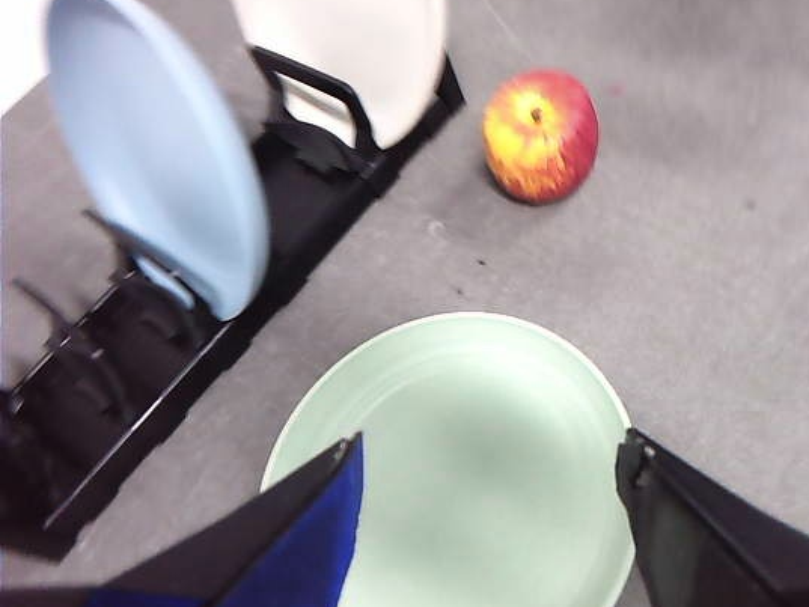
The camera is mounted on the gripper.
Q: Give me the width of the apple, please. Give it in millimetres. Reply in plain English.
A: It measures about 67 mm.
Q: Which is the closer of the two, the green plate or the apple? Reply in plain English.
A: The green plate is nearer the lens.
